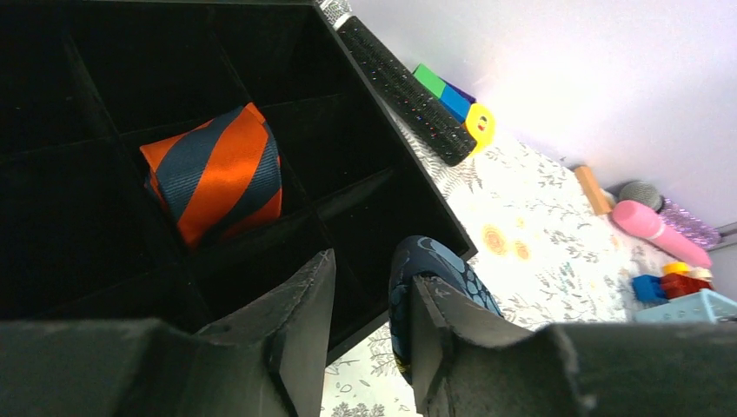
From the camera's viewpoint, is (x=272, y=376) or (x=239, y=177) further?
(x=239, y=177)

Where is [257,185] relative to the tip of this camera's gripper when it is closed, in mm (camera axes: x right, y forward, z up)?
(-58, 51, 33)

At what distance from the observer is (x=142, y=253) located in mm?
226

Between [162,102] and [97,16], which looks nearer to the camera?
[97,16]

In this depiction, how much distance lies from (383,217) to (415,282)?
0.208 metres

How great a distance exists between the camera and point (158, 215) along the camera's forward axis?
195mm

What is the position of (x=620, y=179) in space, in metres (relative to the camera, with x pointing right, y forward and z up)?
(0.391, 0.580, 0.052)

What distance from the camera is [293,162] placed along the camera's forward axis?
0.307 m

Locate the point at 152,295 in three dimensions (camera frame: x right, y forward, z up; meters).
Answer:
(-0.113, 0.192, -0.043)

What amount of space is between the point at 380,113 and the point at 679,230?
1.900 ft

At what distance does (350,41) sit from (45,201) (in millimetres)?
287

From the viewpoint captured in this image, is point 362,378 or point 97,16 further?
point 362,378

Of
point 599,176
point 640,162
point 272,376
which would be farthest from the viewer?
point 599,176

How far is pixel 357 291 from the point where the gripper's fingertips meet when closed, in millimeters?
86

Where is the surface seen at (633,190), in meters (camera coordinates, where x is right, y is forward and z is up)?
(0.404, 0.568, 0.034)

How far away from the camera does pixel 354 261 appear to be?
299 millimetres

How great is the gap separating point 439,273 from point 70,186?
20.9cm

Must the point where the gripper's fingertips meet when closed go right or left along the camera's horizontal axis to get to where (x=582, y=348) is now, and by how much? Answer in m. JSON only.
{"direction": "right", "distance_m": 0.021}

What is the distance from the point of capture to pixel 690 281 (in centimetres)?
49.1

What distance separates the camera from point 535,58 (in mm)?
427

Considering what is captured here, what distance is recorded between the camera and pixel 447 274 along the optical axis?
4.96 inches

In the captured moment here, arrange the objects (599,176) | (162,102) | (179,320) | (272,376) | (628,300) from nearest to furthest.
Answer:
(272,376) → (179,320) → (162,102) → (628,300) → (599,176)

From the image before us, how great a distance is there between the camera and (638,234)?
547 millimetres

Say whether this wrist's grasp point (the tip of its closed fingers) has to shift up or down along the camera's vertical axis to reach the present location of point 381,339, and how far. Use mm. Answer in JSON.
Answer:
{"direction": "down", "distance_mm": 79}

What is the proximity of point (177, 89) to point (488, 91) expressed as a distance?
0.359 meters

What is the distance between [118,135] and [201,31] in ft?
0.339

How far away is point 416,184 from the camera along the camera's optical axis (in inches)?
11.07
